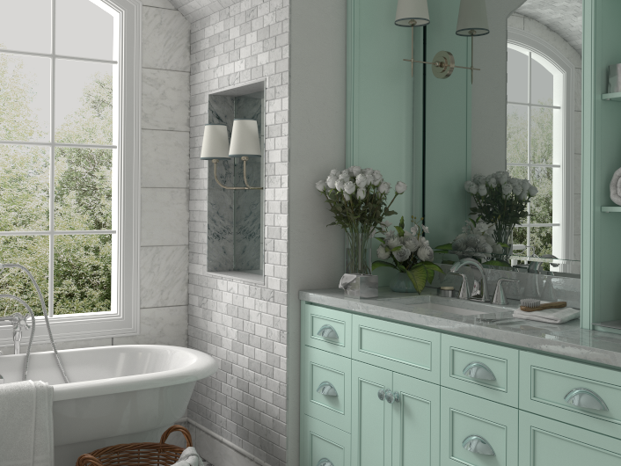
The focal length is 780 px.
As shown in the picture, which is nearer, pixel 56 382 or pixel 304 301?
pixel 304 301

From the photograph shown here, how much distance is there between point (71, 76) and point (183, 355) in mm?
6260

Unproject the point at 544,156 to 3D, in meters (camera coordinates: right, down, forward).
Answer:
(1.08, -0.35, 3.61)

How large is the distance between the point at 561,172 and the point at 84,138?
24.3 ft

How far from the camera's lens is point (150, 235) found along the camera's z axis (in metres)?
4.86

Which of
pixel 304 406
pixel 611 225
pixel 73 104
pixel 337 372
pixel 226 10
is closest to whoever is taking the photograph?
pixel 611 225

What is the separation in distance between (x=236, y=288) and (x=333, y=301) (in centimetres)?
87

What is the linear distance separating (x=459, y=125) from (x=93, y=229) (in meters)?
6.76

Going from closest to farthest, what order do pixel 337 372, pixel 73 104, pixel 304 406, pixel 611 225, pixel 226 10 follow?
pixel 611 225, pixel 337 372, pixel 304 406, pixel 226 10, pixel 73 104

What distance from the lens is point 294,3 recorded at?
3.96 m

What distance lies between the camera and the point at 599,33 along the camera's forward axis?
2870 millimetres

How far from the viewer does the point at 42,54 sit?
176 inches

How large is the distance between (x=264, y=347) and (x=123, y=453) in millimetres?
943

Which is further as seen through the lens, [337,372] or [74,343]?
[74,343]

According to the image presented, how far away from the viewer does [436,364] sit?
3.19 meters

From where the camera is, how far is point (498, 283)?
3605 millimetres

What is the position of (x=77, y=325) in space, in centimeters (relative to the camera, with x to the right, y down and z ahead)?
(-138, 55, 463)

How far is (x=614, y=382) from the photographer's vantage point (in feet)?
8.22

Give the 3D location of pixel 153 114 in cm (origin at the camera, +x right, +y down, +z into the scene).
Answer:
(-98, -74, 483)

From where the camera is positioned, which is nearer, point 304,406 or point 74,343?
point 304,406

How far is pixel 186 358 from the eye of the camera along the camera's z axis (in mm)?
4326

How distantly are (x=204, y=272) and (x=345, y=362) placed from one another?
4.65 feet

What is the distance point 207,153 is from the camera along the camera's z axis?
14.8ft
